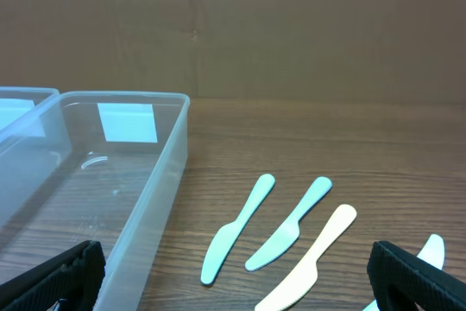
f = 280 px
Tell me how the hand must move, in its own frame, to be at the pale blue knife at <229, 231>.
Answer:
0.4 centimeters to the left, then 13.6 centimeters down, then 17.5 centimeters forward
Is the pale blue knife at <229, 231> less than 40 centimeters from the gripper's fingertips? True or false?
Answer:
true
